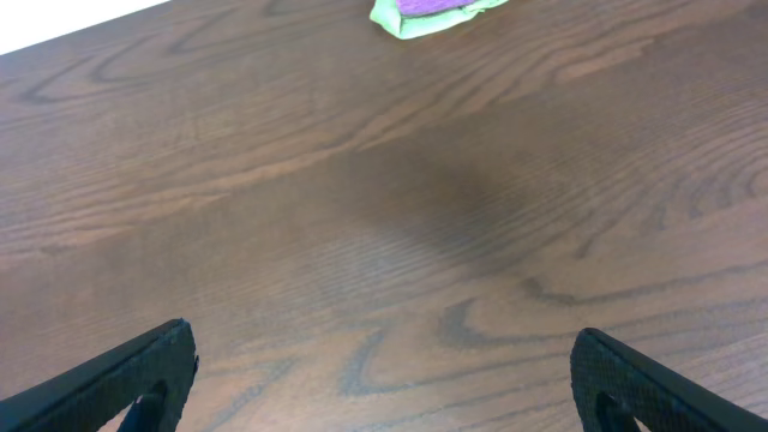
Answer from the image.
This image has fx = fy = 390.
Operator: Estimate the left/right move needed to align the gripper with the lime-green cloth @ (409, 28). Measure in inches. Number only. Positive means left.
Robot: -1.2
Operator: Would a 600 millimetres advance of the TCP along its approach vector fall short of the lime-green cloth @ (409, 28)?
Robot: no
